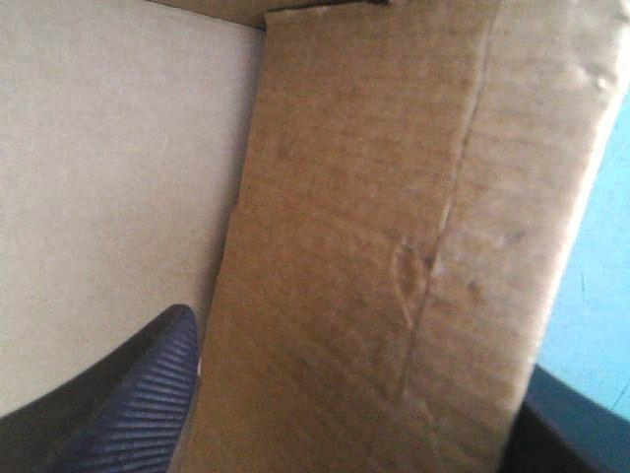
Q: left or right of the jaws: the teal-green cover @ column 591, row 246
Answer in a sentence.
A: I'm going with right.
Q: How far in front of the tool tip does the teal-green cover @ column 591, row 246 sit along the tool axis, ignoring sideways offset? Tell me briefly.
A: 8 cm ahead.
